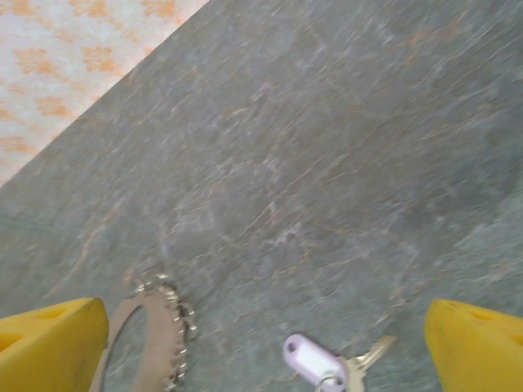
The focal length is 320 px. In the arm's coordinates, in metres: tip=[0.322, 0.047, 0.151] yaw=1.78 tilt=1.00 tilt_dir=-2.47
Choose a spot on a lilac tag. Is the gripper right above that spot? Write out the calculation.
Lilac tag: pixel (316, 365)
Going straight down, the gripper lands at: (390, 320)
Offset right in the image ≈ -0.051 m
Offset up in the image ≈ -0.028 m
Image right, in the arm's axes = (cos(yaw), sin(yaw)) = (cos(1.78), sin(1.78)) = (-0.208, 0.978)
Image up, in the arm's axes = (-sin(yaw), cos(yaw)) = (-0.978, -0.208)
Move = offset right × image right + offset up × image up = -0.051 × (-0.208, 0.978) + (-0.028) × (-0.978, -0.208) = (0.038, -0.044) m
Target = tip + move = (0.322, 0.047) + (0.038, -0.044) = (0.360, 0.003) m
Length of the move = √(0.038² + (-0.044)²) = 0.058 m
Lined up (within 0.02 m)? 0.058 ≥ 0.02, so no
